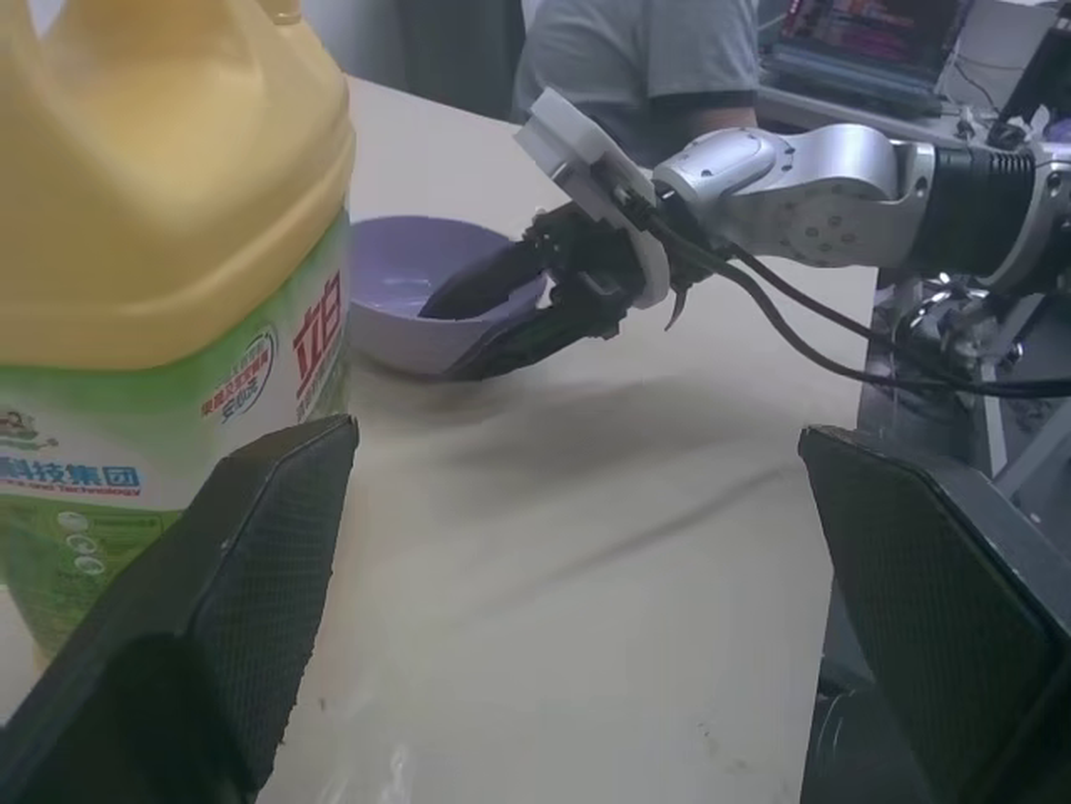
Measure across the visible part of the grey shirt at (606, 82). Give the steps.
Real size ≈ 32.6 cm
Edge pixels: (516, 82), (757, 82)
Size in pixels = 757 − 516 = 241 px
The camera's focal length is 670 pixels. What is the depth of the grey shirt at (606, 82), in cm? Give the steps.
Depth = focal length × real size / size in pixels = 670 × 32.6 / 241 = 90.6 cm
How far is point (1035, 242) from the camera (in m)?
0.296
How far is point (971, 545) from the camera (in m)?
0.064
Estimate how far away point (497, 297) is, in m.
0.339
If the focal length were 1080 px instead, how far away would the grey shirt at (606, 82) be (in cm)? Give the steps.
Depth = focal length × real size / size in pixels = 1080 × 32.6 / 241 = 146.1 cm
